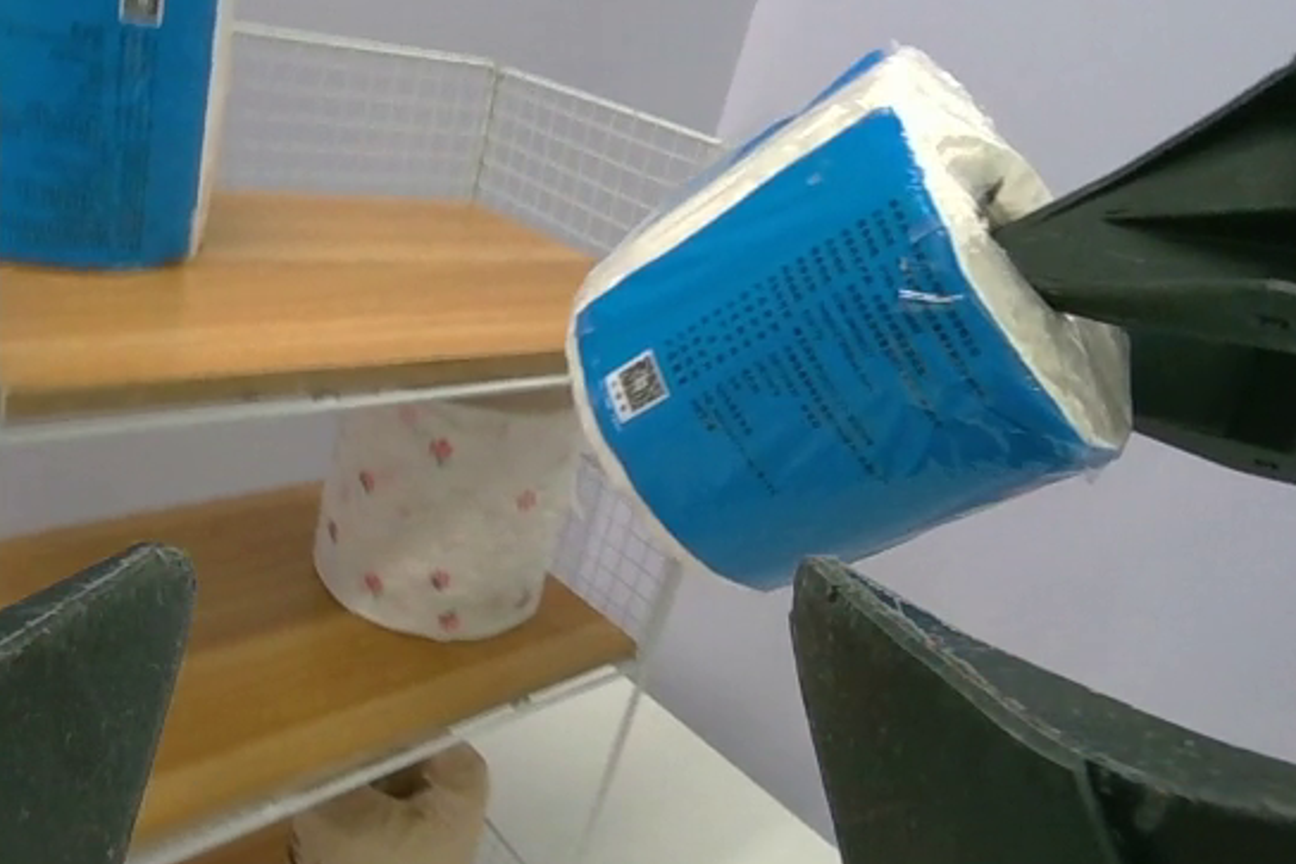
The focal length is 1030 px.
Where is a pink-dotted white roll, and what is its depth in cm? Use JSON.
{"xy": [453, 467], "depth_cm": 42.9}
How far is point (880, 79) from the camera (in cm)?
23.1
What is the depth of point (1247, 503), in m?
0.582
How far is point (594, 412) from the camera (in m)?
0.264
